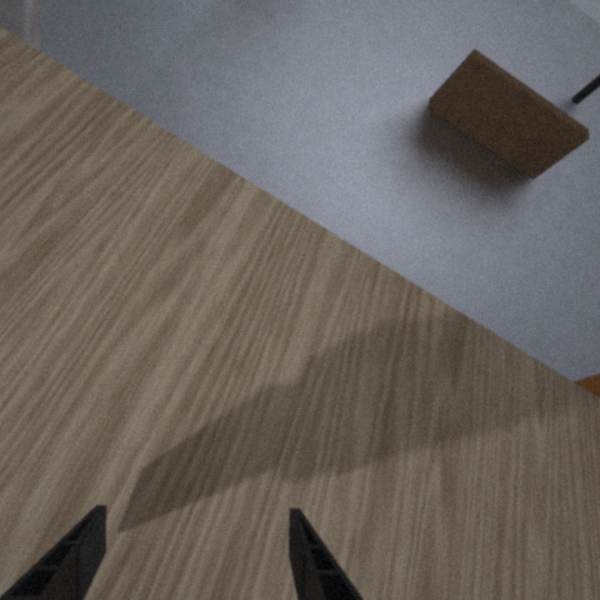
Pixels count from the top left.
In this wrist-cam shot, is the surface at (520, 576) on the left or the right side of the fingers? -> Going by the photo, right.
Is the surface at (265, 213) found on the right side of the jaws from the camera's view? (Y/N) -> Y
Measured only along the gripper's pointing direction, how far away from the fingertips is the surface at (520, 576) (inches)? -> Around 2.5 in to go.
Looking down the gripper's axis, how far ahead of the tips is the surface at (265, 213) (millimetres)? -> 115 mm forward.
